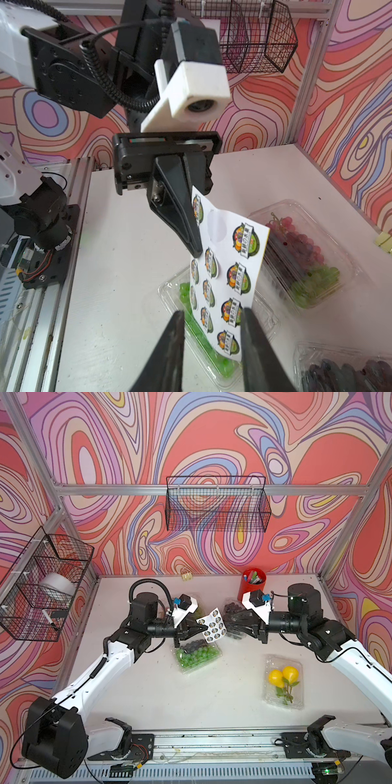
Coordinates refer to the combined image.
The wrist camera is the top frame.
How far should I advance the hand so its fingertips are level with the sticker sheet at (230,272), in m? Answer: 0.055 m
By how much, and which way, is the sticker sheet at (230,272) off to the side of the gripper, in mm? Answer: right: 10 mm
